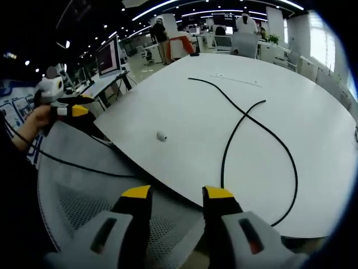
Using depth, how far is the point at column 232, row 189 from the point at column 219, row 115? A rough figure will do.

roughly 238 mm

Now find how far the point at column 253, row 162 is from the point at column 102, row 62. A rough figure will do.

~970 mm

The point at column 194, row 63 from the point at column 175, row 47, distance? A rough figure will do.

2217 mm or so.

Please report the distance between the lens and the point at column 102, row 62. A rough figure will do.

571 mm, roughly.

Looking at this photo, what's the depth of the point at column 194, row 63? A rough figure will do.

Its depth is about 789 mm.

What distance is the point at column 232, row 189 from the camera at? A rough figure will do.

Somewhere near 218 mm.

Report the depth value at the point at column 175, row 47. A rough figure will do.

Looks like 2314 mm.

